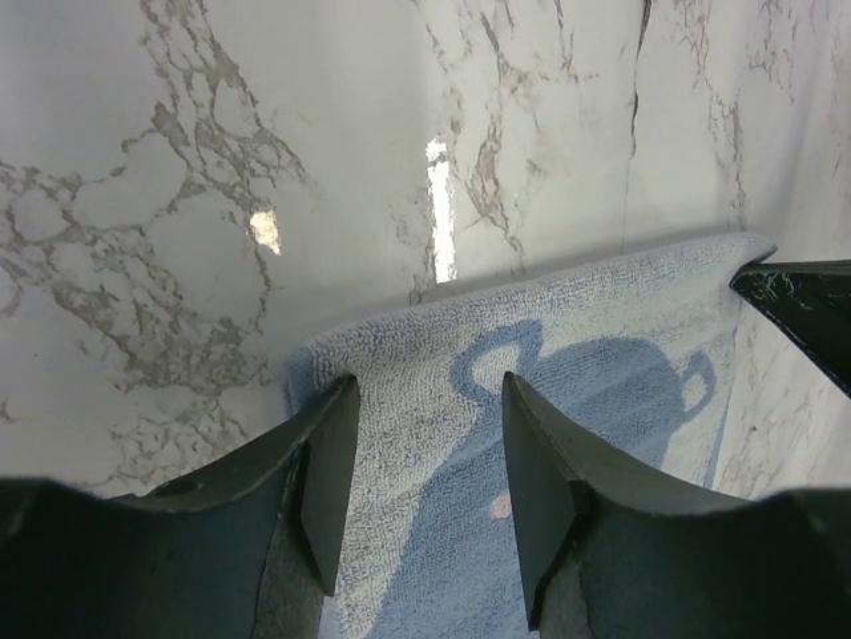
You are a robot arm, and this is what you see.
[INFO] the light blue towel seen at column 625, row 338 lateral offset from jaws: 8.4cm to the right
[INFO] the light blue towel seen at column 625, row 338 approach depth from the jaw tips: 5.5cm
